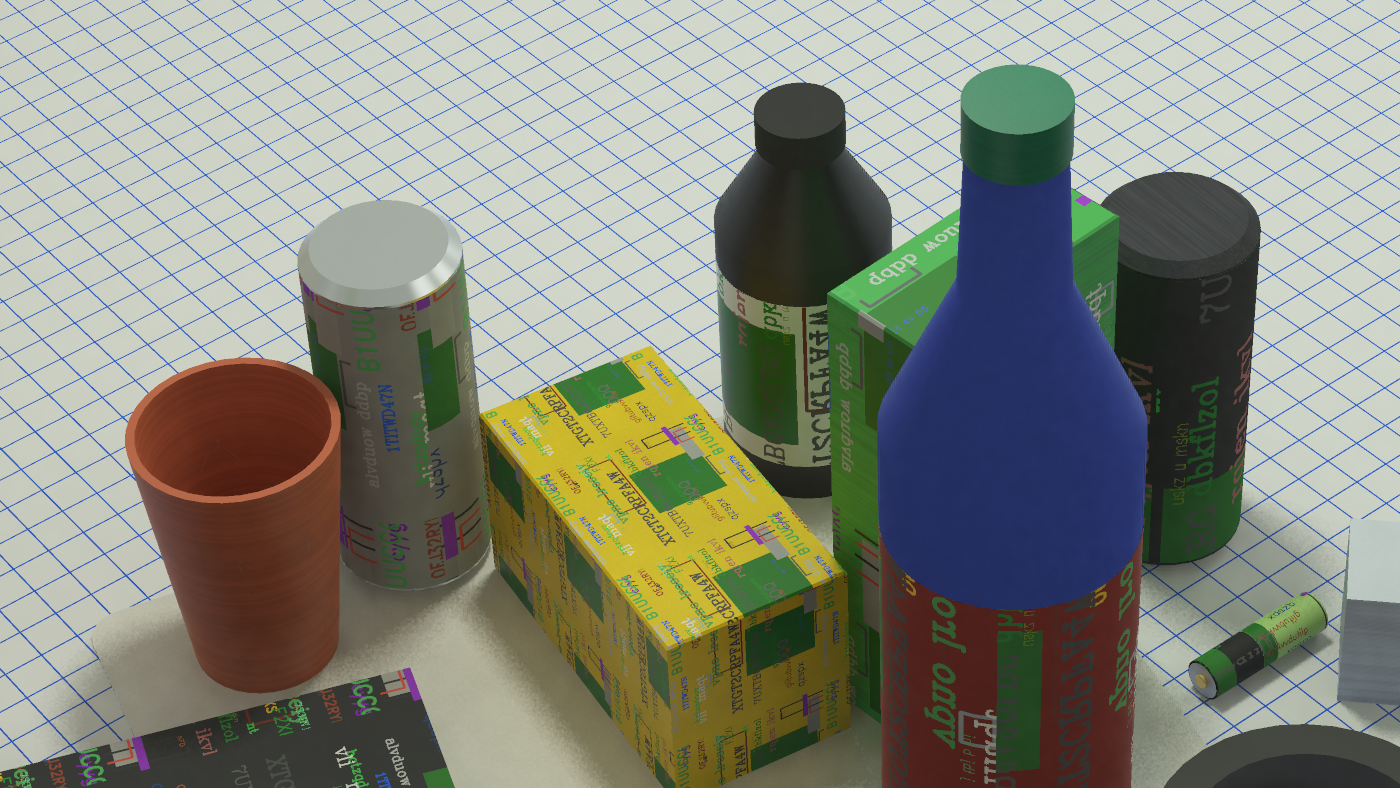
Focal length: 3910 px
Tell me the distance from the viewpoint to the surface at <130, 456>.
4.1 ft
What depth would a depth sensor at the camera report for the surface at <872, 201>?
4.2 ft
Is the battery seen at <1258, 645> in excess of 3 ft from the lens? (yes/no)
Yes
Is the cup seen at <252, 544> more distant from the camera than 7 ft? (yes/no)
No
